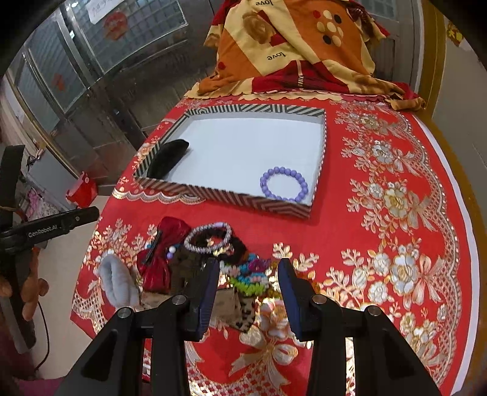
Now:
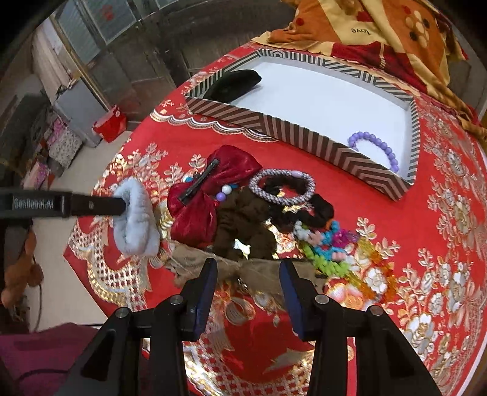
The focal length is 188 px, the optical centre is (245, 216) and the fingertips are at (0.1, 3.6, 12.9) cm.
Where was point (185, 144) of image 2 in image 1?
[142, 217]
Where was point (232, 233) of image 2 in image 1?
[180, 280]
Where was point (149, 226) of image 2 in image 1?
[128, 285]
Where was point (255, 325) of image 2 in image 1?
[212, 340]
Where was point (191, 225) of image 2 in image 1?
[154, 279]
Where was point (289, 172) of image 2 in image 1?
[213, 225]
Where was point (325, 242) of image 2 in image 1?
[243, 272]
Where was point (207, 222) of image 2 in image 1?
[163, 276]
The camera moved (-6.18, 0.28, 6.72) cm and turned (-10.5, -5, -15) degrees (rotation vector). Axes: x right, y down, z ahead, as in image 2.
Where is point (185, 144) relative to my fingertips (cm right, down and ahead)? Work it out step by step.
In image 1: (142, 217)
Lens distortion: too large to triangulate
Estimated depth ≈ 24.3 cm
Right of the camera ≈ -8.4 cm
Down from the camera ≈ -10.1 cm
Offset = (right, down, depth) − fingertips = (-8.4, -10.1, 24.3) − (0.1, 3.6, 12.9) = (-8.5, -13.7, 11.4) cm
Between the fingers? no
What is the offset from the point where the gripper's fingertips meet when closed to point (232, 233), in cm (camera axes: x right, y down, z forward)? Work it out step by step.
In image 1: (180, 280)
Lens distortion: too large to triangulate
Estimated depth ≈ 16.5 cm
Right of the camera = (x − centre x) × depth ÷ focal length = (232 − 245) × 16.5 ÷ 188 = -1.1 cm
Down from the camera = (y − centre y) × depth ÷ focal length = (233 − 216) × 16.5 ÷ 188 = 1.5 cm
Offset = (right, down, depth) − fingertips = (-1.1, 1.5, 16.5) − (0.1, 3.6, 12.9) = (-1.2, -2.1, 3.6) cm
Between the fingers? no
